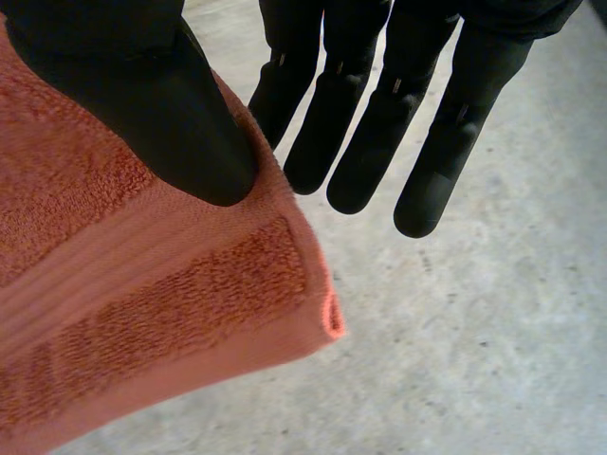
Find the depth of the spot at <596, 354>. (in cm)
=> Close to 60.2cm.
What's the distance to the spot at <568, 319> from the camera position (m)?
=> It's about 0.608m away.
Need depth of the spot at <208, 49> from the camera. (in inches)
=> It's 22.1in away.
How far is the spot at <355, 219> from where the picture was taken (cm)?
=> Approximately 59.0cm.
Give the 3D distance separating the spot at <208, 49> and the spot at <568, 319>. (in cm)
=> Around 71.8cm, point to point.
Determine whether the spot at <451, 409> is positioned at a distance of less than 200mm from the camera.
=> No
